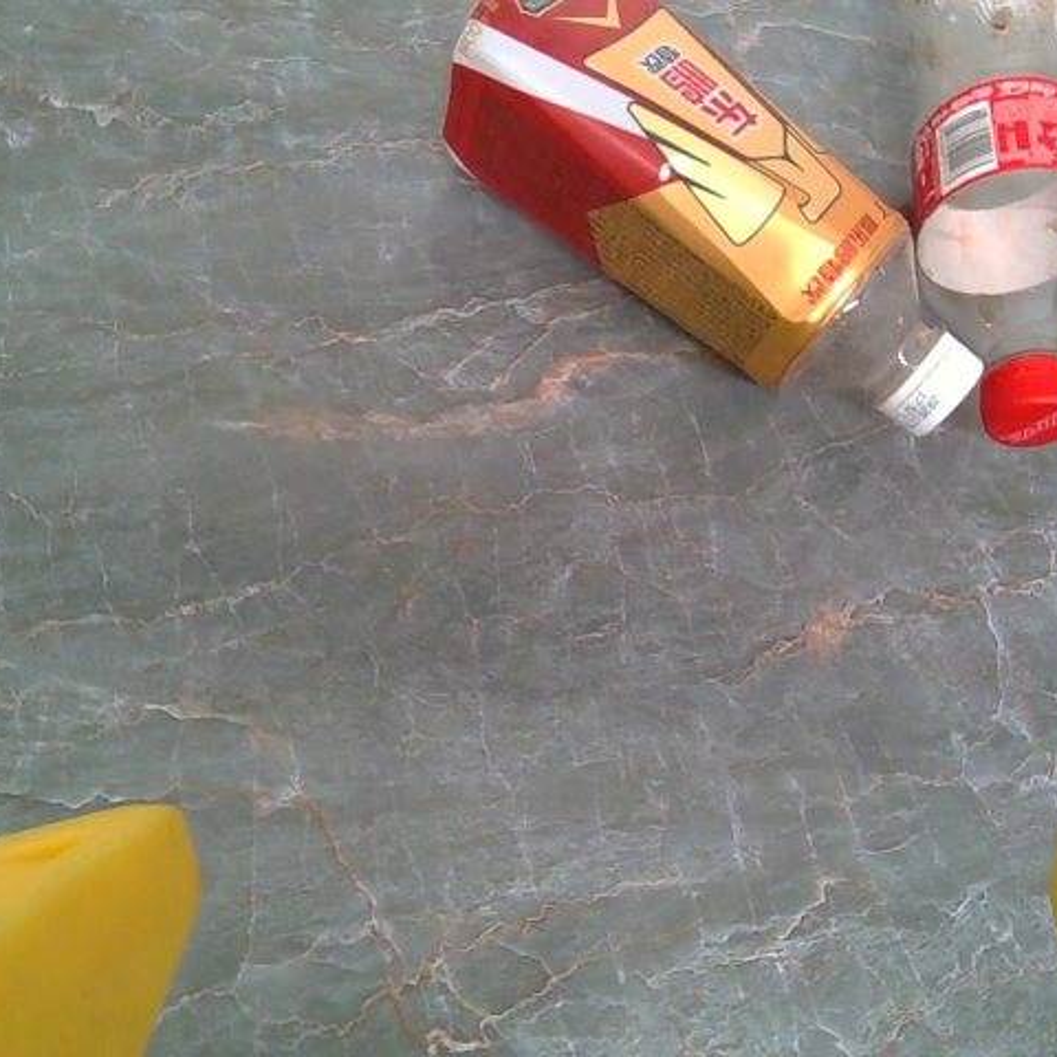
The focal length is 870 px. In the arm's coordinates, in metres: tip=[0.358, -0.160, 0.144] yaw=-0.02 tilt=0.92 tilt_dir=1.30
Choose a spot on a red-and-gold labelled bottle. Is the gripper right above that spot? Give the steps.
Red-and-gold labelled bottle: pixel (679, 188)
Going straight down, the gripper lands at: (461, 894)
Gap right in the picture ≈ 0.040 m
Gap up in the picture ≈ 0.181 m
Picture right, in the arm's axes = (cos(yaw), sin(yaw)) = (cos(-0.02), sin(-0.02)) = (1.000, -0.020)
Picture up, in the arm's axes = (-sin(yaw), cos(yaw)) = (0.020, 1.000)
Move = gap right × picture right + gap up × picture up = 0.040 × (1.000, -0.020) + 0.181 × (0.020, 1.000) = (0.044, 0.180) m
Goal = tip + move = (0.358, -0.160) + (0.044, 0.180) = (0.402, 0.020) m
Distance to move = √(0.044² + 0.180²) = 0.185 m
Lined up (within 0.02 m)? 0.185 ≥ 0.02, so no
